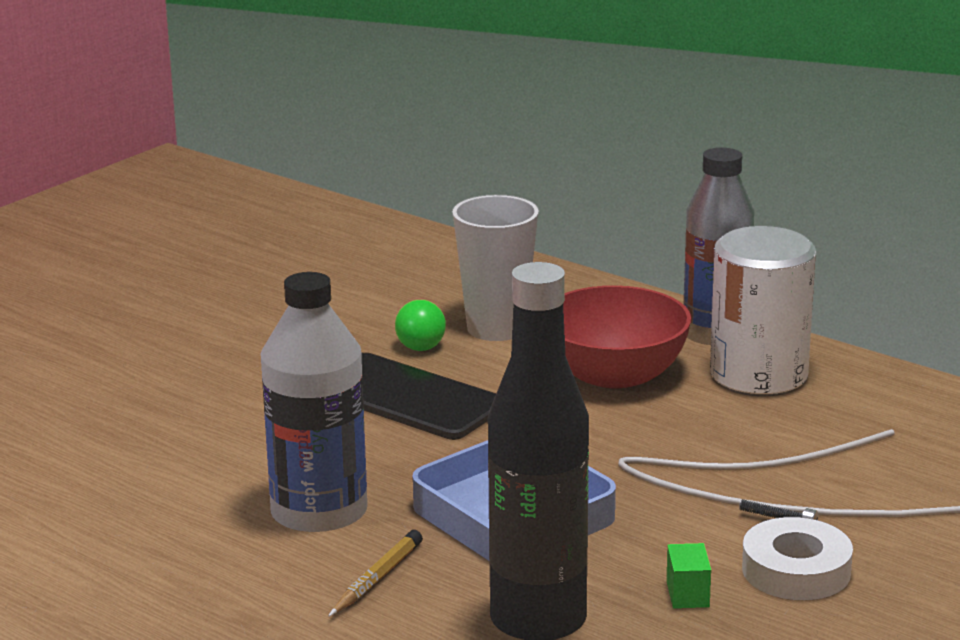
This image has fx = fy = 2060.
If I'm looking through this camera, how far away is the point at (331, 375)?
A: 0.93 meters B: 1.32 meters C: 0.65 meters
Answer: B: 1.32 meters
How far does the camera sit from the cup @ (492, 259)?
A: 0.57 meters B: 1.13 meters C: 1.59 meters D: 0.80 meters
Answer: C: 1.59 meters
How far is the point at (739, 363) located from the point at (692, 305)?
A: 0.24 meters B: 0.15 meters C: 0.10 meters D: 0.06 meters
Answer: C: 0.10 meters
